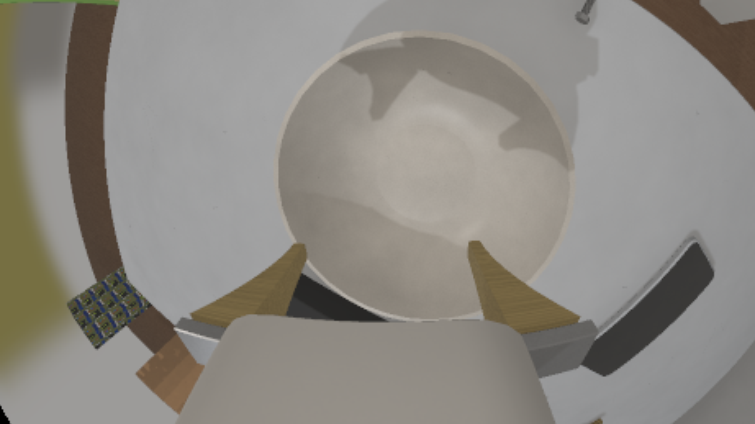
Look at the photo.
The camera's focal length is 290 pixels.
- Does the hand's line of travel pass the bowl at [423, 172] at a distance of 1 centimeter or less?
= no
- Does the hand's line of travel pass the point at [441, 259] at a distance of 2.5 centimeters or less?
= no
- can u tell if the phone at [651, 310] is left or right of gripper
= right
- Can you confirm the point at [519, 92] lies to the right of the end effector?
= yes
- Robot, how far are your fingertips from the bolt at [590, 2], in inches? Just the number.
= 6.9
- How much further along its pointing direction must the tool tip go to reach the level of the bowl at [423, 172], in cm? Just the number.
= 5.9
